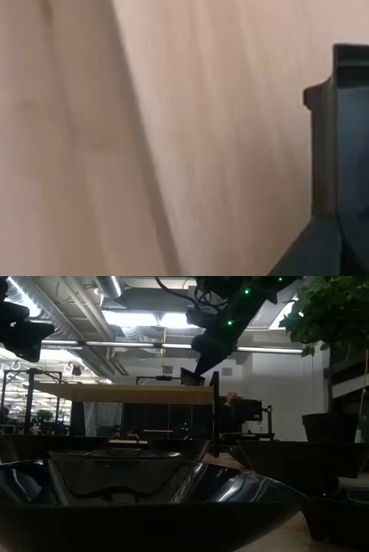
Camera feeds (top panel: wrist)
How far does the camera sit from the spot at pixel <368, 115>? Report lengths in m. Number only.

0.114

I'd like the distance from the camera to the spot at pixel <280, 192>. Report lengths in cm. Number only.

13.6

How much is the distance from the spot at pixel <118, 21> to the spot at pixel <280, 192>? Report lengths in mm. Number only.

62

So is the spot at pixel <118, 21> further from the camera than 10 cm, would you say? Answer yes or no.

Yes.

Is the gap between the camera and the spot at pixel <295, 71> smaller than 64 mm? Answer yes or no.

No.

